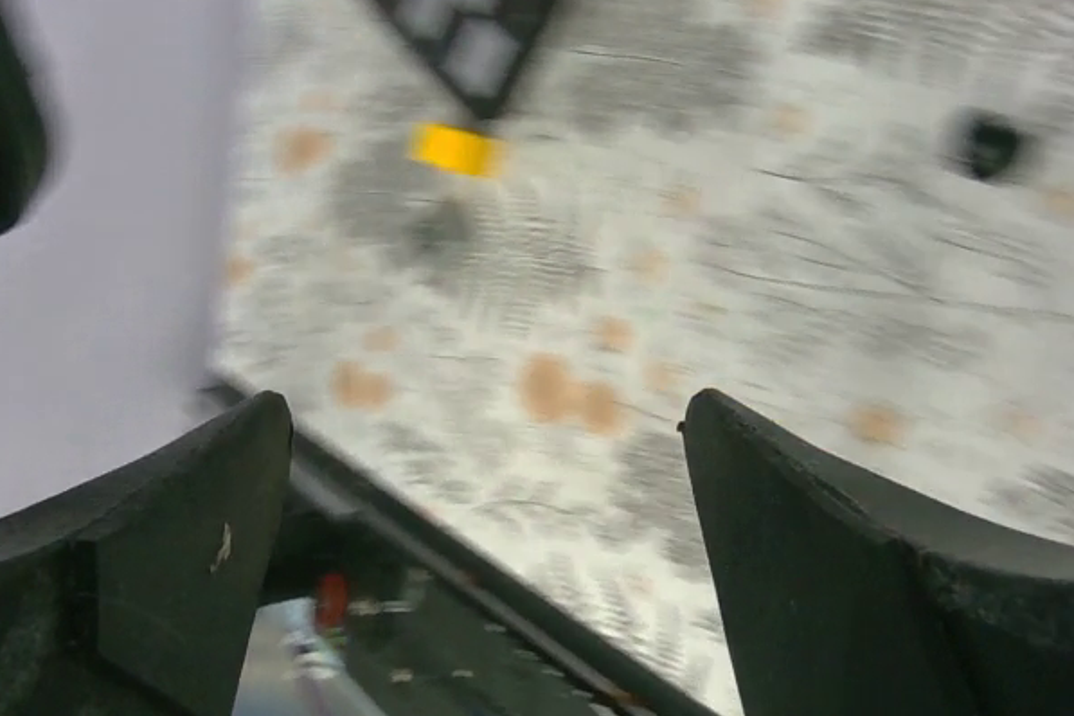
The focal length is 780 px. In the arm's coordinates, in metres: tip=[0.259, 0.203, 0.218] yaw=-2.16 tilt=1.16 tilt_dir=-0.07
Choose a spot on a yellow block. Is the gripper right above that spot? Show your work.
Yellow block: pixel (448, 150)
Going straight down, the gripper lands at: (921, 375)
Offset right in the image ≈ -0.257 m
Offset up in the image ≈ 0.133 m
Image right, in the arm's axes = (cos(yaw), sin(yaw)) = (cos(-2.16), sin(-2.16)) = (-0.556, -0.831)
Image up, in the arm's axes = (-sin(yaw), cos(yaw)) = (0.831, -0.556)
Move = offset right × image right + offset up × image up = -0.257 × (-0.556, -0.831) + 0.133 × (0.831, -0.556) = (0.253, 0.140) m
New position = tip + move = (0.259, 0.203) + (0.253, 0.140) = (0.512, 0.343) m
Distance to move = √(0.253² + 0.140²) = 0.289 m
Lined up (within 0.02 m)? 0.289 ≥ 0.02, so no
